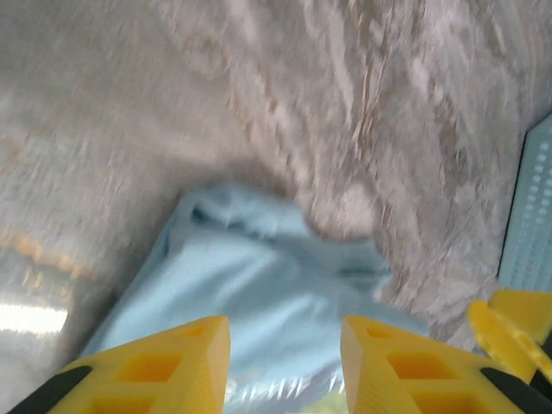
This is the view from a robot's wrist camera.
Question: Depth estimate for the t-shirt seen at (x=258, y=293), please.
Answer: 0.179 m.

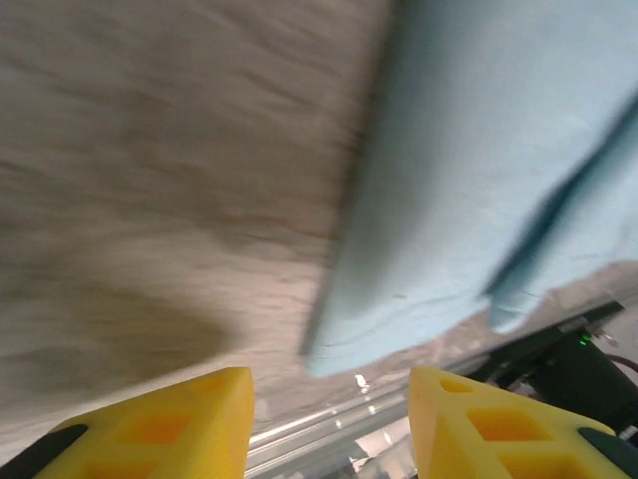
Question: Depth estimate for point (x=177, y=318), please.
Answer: 0.079 m.

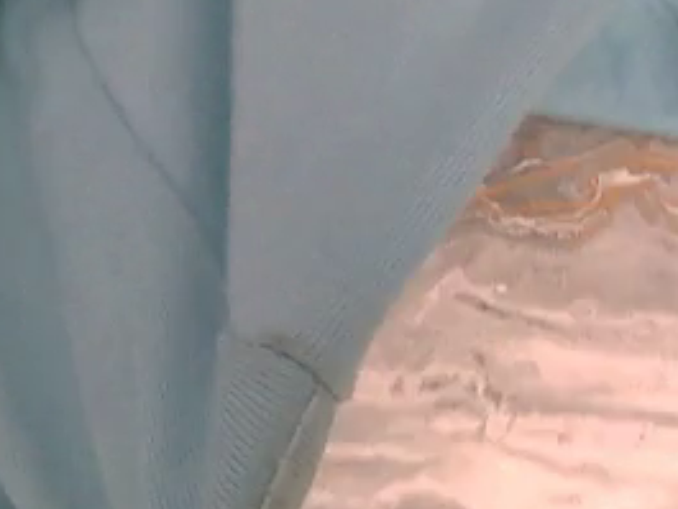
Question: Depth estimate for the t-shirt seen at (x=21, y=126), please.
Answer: 0.189 m.

